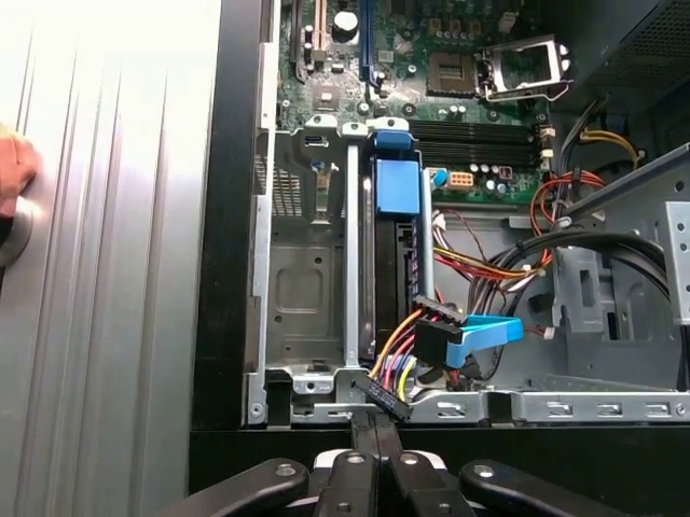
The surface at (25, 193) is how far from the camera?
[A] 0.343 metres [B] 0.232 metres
A
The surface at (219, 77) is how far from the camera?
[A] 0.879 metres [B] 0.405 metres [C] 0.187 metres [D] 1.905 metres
C
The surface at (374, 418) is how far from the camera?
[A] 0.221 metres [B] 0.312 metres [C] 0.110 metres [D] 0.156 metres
D
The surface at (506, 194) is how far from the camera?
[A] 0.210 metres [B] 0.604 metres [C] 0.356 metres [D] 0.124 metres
C
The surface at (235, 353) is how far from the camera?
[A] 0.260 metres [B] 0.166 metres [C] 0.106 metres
B
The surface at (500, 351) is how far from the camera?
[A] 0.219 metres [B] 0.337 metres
B
